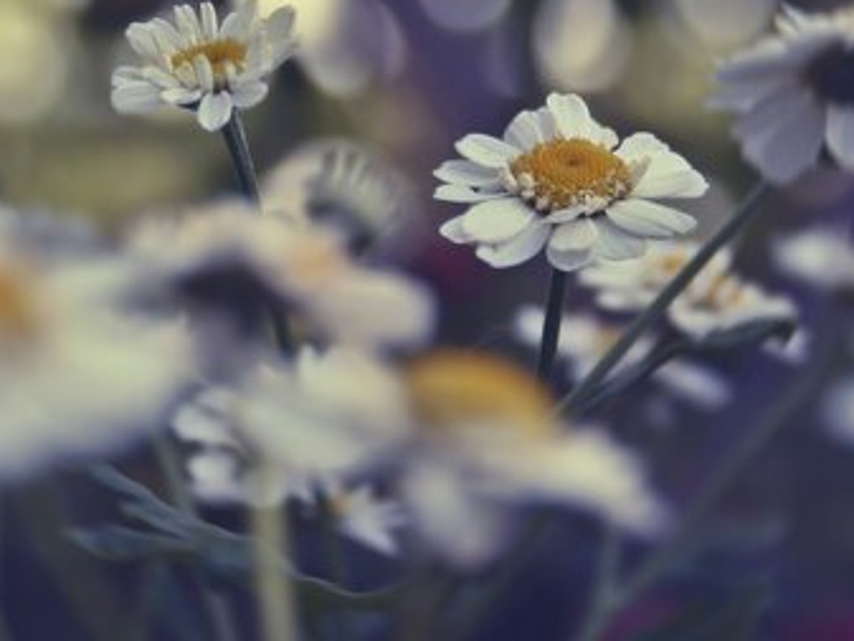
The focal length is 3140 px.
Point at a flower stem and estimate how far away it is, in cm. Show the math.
Pixel: (662, 302)
Endpoints: (563, 411), (769, 186)
Size in the image = √((769 - 563)² + (411 - 186)²) = 305 px
True size ≈ 2.2 cm
Distance = focal length · true size / size in the image = 3140 · 2.2 / 305 = 22.6 cm
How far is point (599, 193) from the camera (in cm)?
24.1
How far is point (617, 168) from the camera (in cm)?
24.4
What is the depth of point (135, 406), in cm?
16.7
